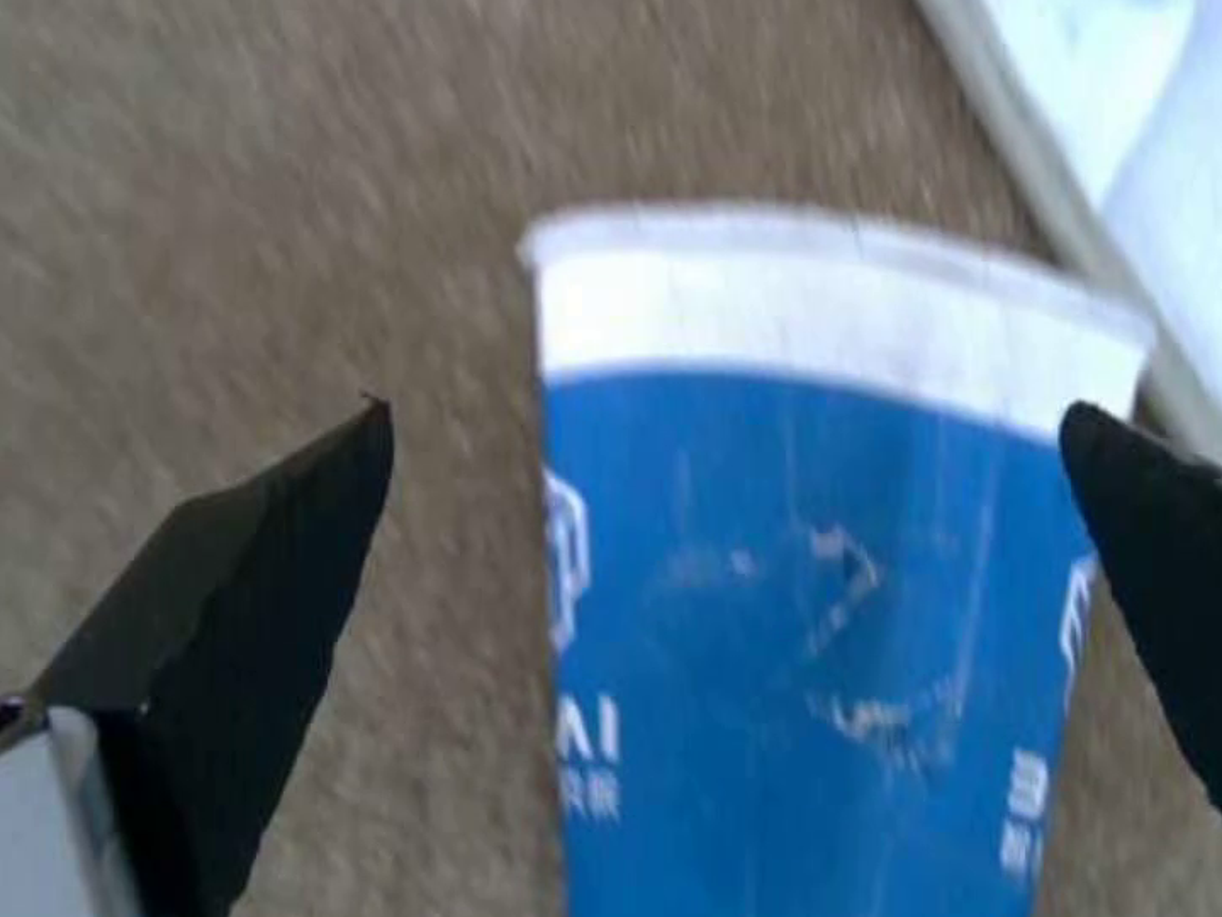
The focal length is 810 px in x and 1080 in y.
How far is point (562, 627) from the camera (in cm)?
14.5
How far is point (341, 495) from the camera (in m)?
0.106
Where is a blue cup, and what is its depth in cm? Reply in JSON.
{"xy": [800, 644], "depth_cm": 14.2}
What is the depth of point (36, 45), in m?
0.156
